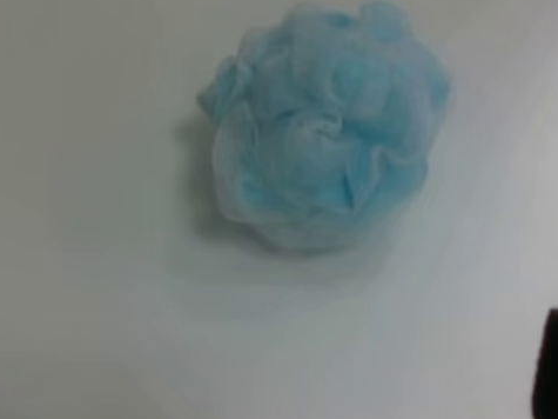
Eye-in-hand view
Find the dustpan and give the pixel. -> Not in frame.
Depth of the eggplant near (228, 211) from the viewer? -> Not found.
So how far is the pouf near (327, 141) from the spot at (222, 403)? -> About 14.2 centimetres.
